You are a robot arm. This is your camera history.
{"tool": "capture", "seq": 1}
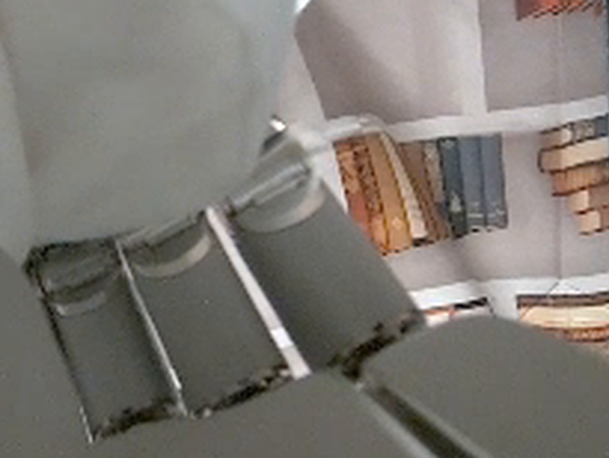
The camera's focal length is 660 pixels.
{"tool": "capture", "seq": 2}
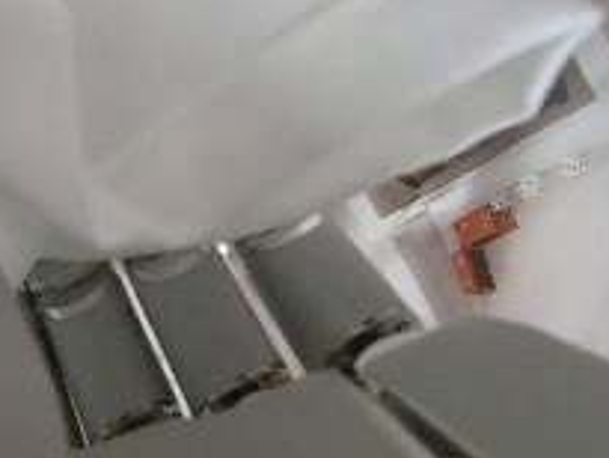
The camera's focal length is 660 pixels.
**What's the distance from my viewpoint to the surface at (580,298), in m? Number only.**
0.571

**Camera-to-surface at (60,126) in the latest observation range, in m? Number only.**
0.073

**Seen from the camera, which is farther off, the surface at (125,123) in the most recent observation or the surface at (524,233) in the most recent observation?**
surface at (524,233) in the most recent observation

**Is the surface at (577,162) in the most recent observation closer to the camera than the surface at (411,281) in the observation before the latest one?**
Yep

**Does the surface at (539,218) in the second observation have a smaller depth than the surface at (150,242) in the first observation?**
Nope

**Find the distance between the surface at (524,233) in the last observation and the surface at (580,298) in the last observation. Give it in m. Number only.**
0.054

